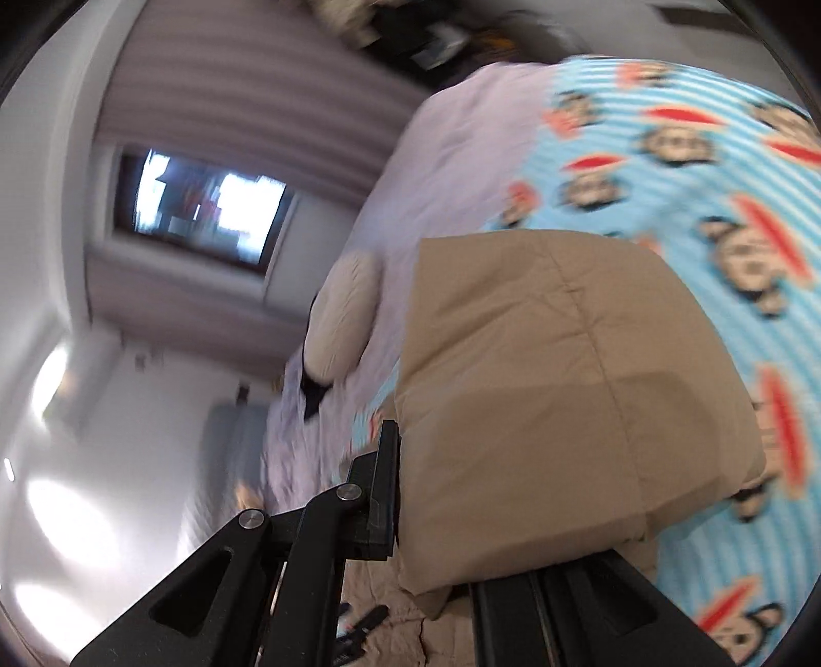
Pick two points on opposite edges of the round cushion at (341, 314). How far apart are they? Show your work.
Real size ≈ 35.0 cm
Endpoints: (325, 384), (357, 251)
Apparent size = sqrt((357 - 325)^2 + (384 - 251)^2) = 137 px
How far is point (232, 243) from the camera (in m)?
1.905
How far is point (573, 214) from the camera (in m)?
0.253
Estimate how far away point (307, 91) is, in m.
1.093
